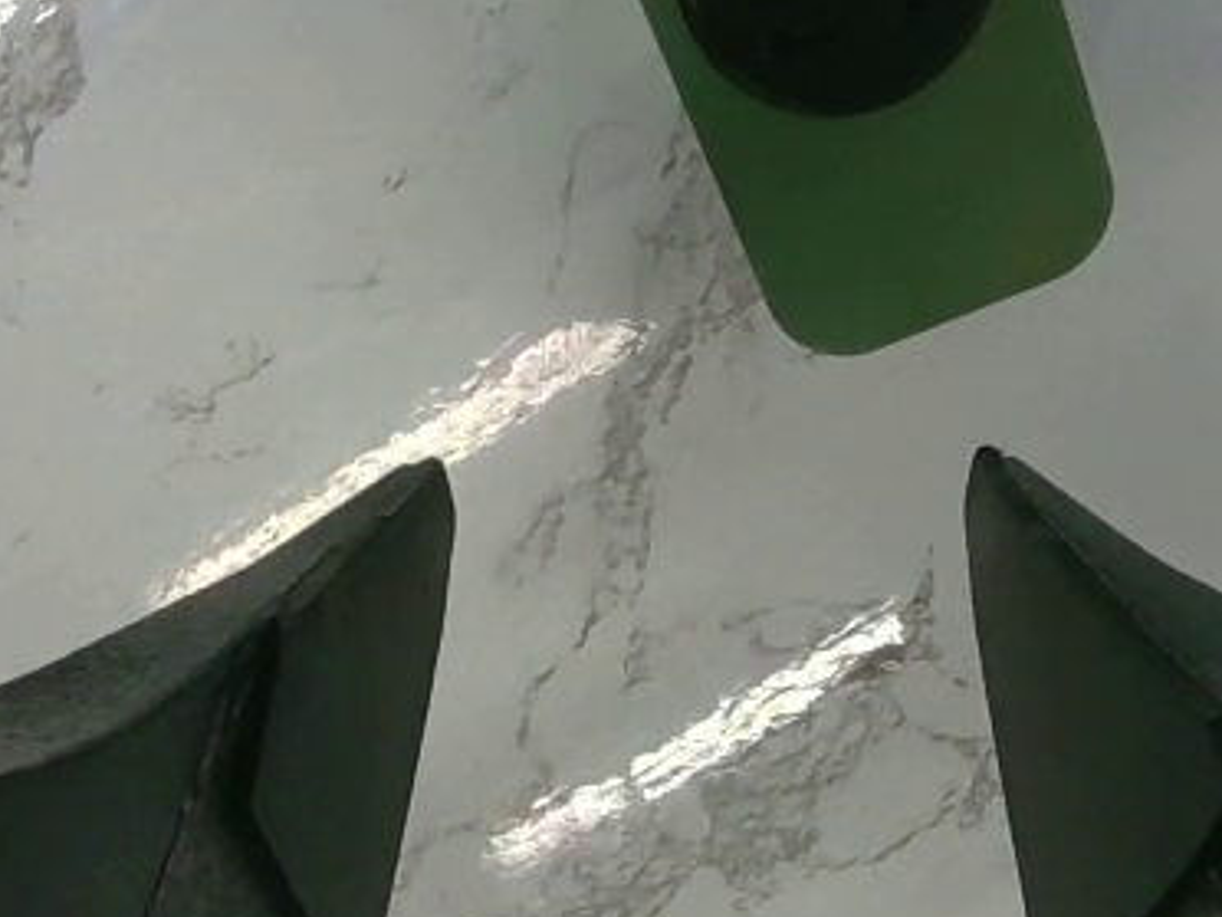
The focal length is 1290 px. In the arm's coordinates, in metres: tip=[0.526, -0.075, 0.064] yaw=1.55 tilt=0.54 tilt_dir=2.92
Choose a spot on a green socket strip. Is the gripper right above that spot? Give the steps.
Green socket strip: pixel (911, 215)
Going straight down, the gripper lands at: (666, 355)
Gap right in the picture ≈ 0.028 m
Gap up in the picture ≈ 0.030 m
Picture right, in the arm's axes = (cos(yaw), sin(yaw)) = (cos(1.55), sin(1.55)) = (0.021, 1.000)
Picture up, in the arm's axes = (-sin(yaw), cos(yaw)) = (-1.000, 0.021)
Move = gap right · picture right + gap up · picture up = 0.028 · (0.021, 1.000) + 0.030 · (-1.000, 0.021) = (-0.029, 0.029) m
New position = tip + move = (0.526, -0.075) + (-0.029, 0.029) = (0.497, -0.046) m
Length of the move = √((-0.029)² + 0.029²) = 0.041 m
Lined up (within 0.02 m)? 0.041 ≥ 0.02, so no
